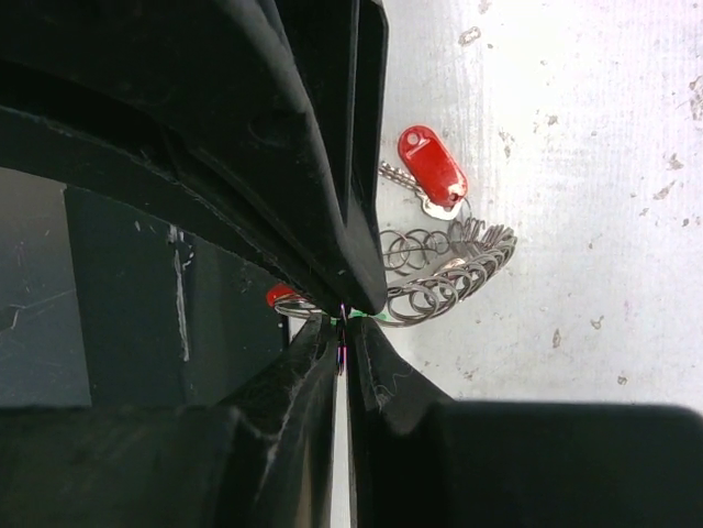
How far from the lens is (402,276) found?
10.70 inches

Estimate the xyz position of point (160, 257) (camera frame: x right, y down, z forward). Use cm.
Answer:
(-11.7, -0.4, 29.2)

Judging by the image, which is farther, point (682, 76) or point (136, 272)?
point (136, 272)

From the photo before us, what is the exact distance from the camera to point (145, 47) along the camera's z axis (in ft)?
0.161

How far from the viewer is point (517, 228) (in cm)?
26.6

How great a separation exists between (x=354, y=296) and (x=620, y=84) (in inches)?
8.47

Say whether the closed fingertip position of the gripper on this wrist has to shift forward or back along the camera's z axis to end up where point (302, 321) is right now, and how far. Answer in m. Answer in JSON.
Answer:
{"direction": "forward", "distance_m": 0.136}

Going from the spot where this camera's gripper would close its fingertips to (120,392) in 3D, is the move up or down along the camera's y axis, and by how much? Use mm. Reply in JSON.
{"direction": "down", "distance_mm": 66}

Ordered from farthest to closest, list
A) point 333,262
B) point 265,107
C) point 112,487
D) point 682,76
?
1. point 682,76
2. point 333,262
3. point 265,107
4. point 112,487

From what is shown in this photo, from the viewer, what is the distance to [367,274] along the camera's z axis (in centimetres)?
11.8

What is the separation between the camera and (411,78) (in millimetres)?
260

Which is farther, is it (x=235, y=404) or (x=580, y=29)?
(x=580, y=29)

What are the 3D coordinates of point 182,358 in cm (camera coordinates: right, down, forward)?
(-10.6, 5.9, 30.1)

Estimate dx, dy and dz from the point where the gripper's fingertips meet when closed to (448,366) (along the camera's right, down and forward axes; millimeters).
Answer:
(61, 43, 134)

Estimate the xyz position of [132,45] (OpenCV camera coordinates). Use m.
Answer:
(-0.022, -0.022, 0.048)

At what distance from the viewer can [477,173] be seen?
264 mm

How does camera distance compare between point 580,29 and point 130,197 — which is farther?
point 580,29

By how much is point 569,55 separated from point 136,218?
26.2cm

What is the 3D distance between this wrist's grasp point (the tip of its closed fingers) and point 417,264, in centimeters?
13.1

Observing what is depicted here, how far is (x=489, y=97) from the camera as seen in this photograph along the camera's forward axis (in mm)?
257

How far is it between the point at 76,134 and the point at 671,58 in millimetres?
285

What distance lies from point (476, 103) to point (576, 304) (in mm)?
125

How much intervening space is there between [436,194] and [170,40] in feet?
0.746

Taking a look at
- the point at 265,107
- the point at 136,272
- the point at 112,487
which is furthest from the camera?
the point at 136,272

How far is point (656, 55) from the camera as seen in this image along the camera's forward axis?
244 mm

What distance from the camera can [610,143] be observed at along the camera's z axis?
0.254 meters

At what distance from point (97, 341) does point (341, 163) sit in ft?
0.880
